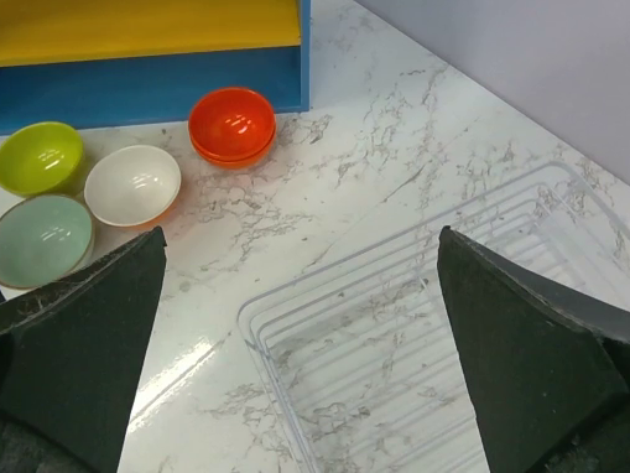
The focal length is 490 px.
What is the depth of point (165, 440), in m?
0.488
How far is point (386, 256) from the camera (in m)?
0.599
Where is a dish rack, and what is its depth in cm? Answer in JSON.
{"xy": [350, 342], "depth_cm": 54.2}
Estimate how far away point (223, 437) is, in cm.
49.0
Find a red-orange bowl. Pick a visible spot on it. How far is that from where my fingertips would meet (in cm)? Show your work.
Where the fingertips would meet: at (299, 244), depth ≈ 14.9 cm
Red-orange bowl: at (232, 120), depth ≈ 66.5 cm
Ahead = object depth - fingertip depth = 66.5 - 14.9 = 51.6 cm
Right of the fingertips ≈ -10.0 cm
Down from the fingertips ≈ -9.8 cm
Straight-line distance = sqrt(ahead^2 + right^2 + down^2) = sqrt(51.6^2 + (-10.0)^2 + (-9.8)^2) = 53.5 cm
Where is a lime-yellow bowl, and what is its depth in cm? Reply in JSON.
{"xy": [37, 162], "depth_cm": 64.2}
